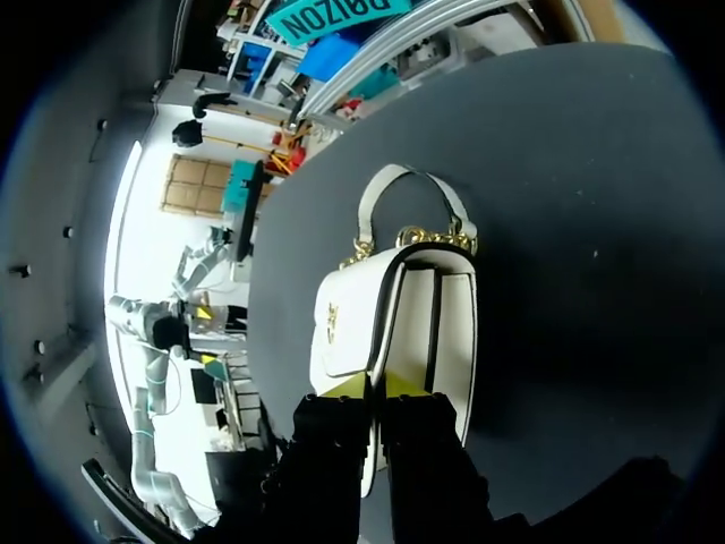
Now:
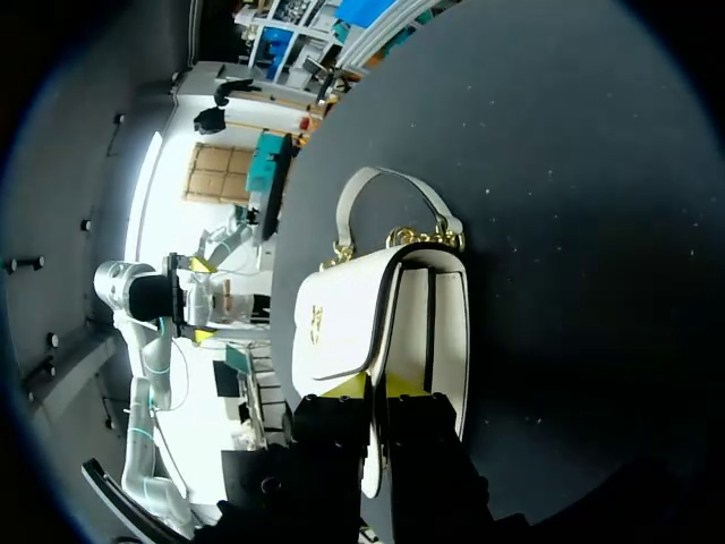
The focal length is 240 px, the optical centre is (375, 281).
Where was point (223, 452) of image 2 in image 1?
[207, 454]
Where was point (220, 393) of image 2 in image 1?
[198, 400]
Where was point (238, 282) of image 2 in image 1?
[216, 296]
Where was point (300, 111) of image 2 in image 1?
[274, 126]
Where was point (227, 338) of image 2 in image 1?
[204, 348]
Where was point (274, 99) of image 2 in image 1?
[249, 113]
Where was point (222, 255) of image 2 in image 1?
[201, 275]
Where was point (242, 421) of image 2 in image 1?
[220, 426]
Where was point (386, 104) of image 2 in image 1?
[322, 204]
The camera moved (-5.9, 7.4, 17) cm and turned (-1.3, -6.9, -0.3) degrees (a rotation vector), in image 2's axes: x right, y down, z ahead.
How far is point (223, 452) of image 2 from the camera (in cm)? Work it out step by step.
Same point in image 1: (207, 454)
Lens distortion: too large to triangulate
Depth by eye ≈ 97.4 cm
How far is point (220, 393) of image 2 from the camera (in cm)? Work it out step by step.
Same point in image 1: (198, 400)
Lens distortion: too large to triangulate
Depth by eye ≈ 247.4 cm
